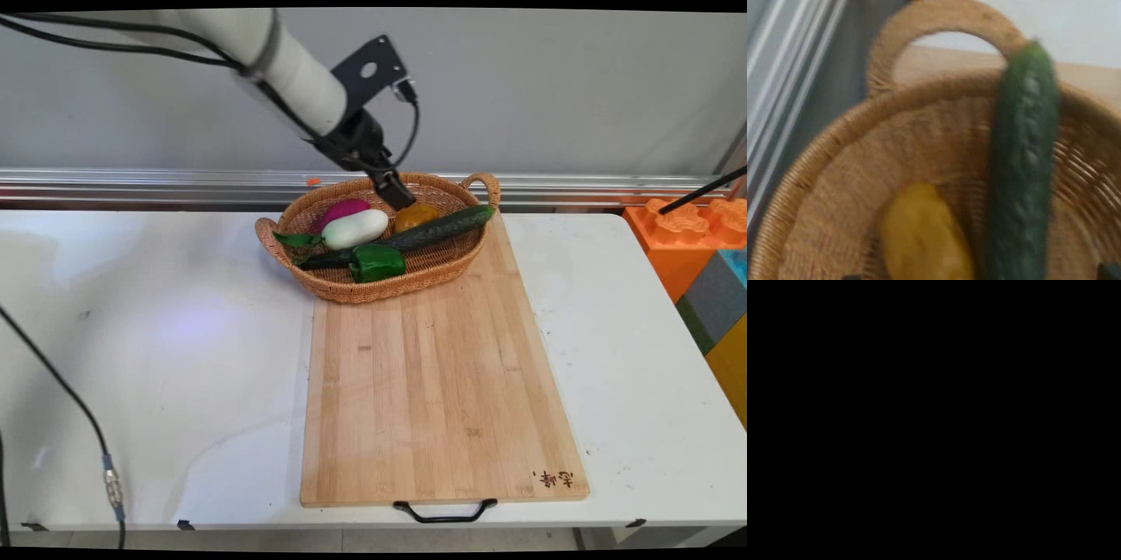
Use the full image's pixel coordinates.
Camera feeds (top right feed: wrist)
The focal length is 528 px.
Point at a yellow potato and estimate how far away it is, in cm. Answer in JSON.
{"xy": [926, 250], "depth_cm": 33.5}
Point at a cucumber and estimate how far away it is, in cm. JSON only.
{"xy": [1023, 206], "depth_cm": 30.3}
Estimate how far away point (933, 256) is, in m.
0.333
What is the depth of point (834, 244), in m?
0.392
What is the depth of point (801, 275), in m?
0.371
